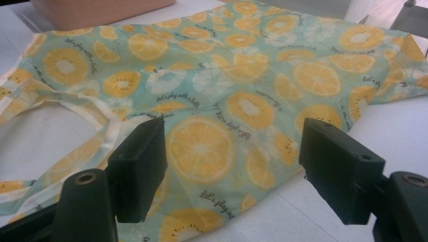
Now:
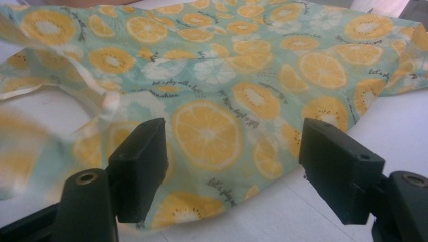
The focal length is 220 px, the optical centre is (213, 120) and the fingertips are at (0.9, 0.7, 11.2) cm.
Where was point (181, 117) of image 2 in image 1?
[176, 134]
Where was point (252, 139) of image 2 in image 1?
[244, 150]
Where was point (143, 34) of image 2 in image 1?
[145, 52]
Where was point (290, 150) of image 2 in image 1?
[282, 159]
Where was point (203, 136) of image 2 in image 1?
[196, 151]
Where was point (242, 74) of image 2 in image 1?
[239, 83]
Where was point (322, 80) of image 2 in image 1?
[316, 88]
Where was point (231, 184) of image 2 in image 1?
[224, 195]
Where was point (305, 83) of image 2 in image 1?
[299, 91]
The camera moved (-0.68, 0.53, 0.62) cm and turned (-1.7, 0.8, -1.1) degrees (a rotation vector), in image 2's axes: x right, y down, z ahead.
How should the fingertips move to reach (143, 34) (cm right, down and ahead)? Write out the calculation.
Match in image 1: (145, 52)
Lens distortion: small
Corrected for the turn = (145, 52) rotated by (1.7, -0.8, 1.1) degrees = (142, 43)
Parallax in y = 43 - 34 = 9 px, too small to triangulate
Depth ≈ 27.6 cm
Right of the camera = (x - centre x) · depth / focal length = (143 - 213) · 27.6 / 220 = -8.8 cm
Down from the camera = (y - centre y) · depth / focal length = (34 - 120) · 27.6 / 220 = -10.8 cm
Offset = (right, down, depth) - fingertips = (-8.8, -10.8, 27.6) - (0.9, 0.7, 11.2) = (-9.7, -11.5, 16.4) cm
If I closed now, would that point be between the fingertips? no
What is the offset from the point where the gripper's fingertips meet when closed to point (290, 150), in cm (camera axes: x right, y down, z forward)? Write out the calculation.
Match in image 1: (282, 159)
Lens distortion: small, but the shift is too small to rely on once the turn is undone
Depth ≈ 17.6 cm
Right of the camera = (x - centre x) · depth / focal length = (290 - 213) · 17.6 / 220 = 6.2 cm
Down from the camera = (y - centre y) · depth / focal length = (150 - 120) · 17.6 / 220 = 2.4 cm
Offset = (right, down, depth) - fingertips = (6.2, 2.4, 17.6) - (0.9, 0.7, 11.2) = (5.3, 1.7, 6.4) cm
If I closed now, would that point be between the fingertips? no
